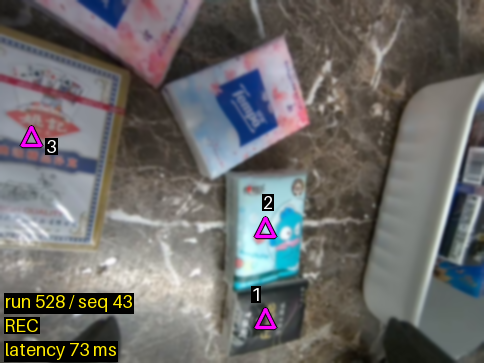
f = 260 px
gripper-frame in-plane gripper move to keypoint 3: Left: 0.10 metres, then up: 0.05 metres
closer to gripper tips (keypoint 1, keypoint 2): Keypoint 2
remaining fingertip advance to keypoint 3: 0.05 metres
